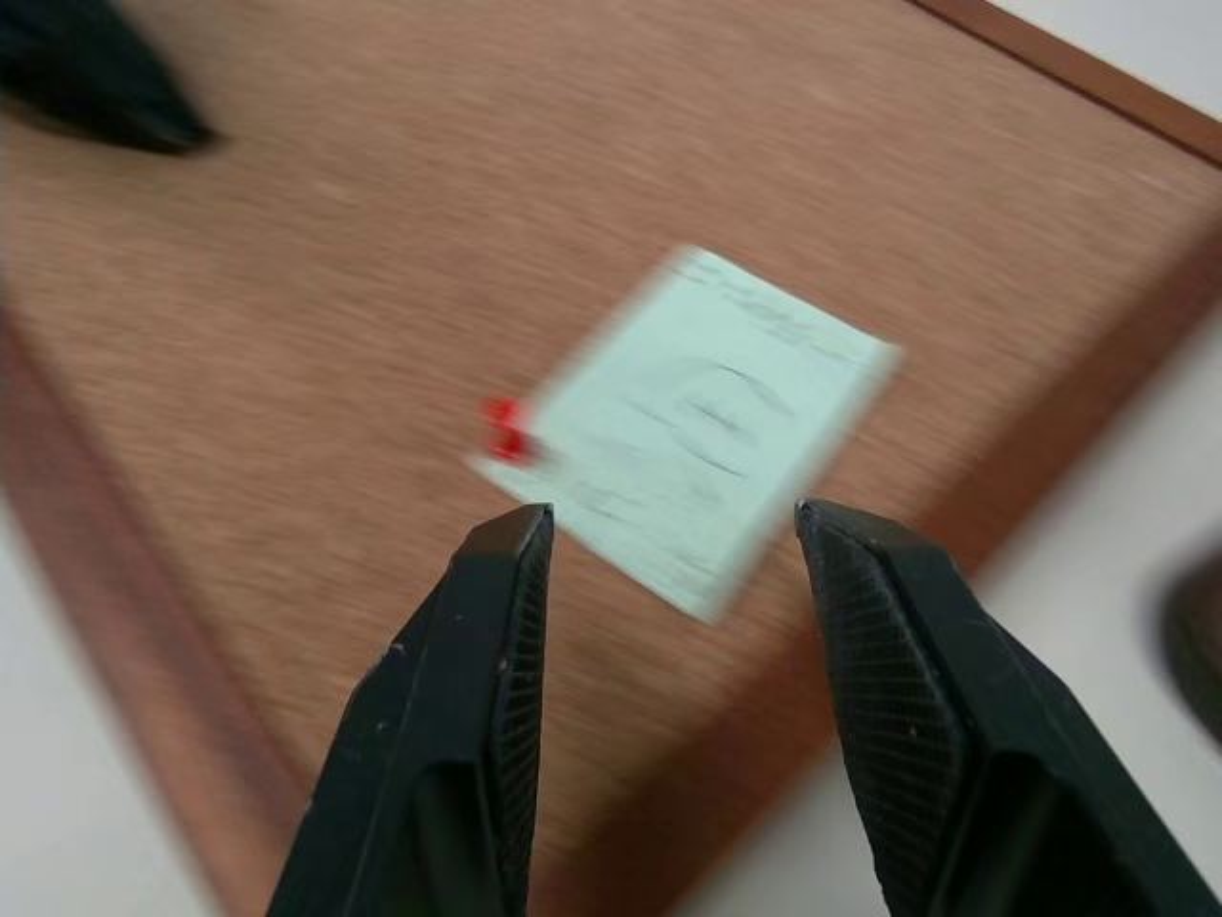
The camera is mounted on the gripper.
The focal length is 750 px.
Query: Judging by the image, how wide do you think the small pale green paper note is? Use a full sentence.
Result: The real-world width of the small pale green paper note is close to 5.2 centimetres.
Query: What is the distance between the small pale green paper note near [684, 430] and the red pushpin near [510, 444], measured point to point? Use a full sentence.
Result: The distance separating the small pale green paper note near [684, 430] and the red pushpin near [510, 444] is roughly 3.4 centimetres.
